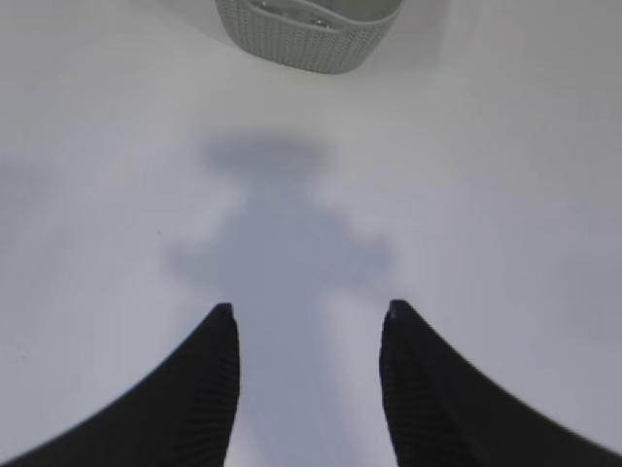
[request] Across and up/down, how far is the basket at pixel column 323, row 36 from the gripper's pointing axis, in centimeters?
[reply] right by 1.6 cm, up by 4.7 cm
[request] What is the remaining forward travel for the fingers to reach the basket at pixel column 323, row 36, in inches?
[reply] about 11.0 in
